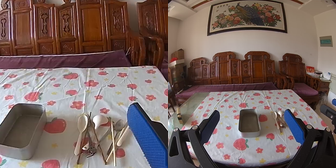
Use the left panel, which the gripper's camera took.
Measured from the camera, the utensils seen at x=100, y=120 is 53.6 cm away.
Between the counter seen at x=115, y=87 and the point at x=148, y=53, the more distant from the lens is the point at x=148, y=53.
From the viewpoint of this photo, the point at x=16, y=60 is 146.6 cm away.
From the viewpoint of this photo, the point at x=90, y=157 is 43.2 cm away.
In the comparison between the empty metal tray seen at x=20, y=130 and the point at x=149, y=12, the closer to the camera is the empty metal tray seen at x=20, y=130.
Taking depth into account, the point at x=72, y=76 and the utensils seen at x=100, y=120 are 39.1 cm apart.
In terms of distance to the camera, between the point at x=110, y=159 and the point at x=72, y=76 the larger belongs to the point at x=72, y=76.
